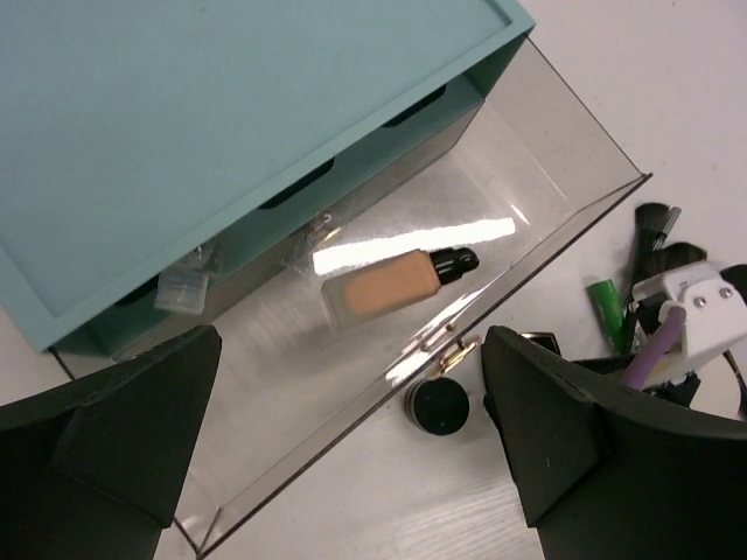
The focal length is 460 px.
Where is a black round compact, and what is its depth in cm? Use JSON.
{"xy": [438, 404], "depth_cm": 35.4}
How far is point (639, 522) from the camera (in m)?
0.069
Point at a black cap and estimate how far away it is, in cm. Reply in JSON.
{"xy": [453, 264], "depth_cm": 29.3}
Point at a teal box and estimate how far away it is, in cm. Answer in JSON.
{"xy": [235, 117], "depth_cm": 24.0}
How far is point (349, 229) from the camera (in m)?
0.406
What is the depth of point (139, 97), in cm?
23.5
